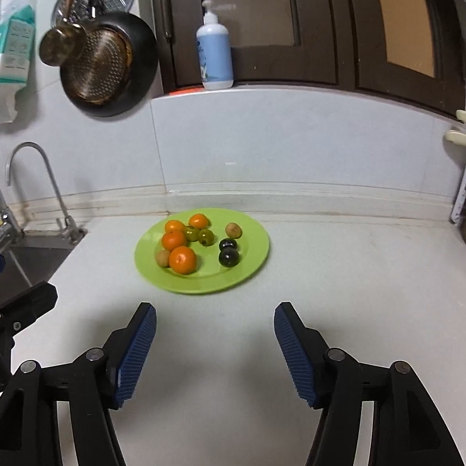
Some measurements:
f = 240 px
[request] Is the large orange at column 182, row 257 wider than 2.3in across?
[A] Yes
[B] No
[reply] [B] No
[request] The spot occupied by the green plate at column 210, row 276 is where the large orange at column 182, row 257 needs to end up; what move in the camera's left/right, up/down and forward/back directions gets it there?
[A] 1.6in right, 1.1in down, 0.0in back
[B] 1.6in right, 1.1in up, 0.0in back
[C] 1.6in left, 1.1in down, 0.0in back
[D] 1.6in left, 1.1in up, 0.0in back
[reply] [A] 1.6in right, 1.1in down, 0.0in back
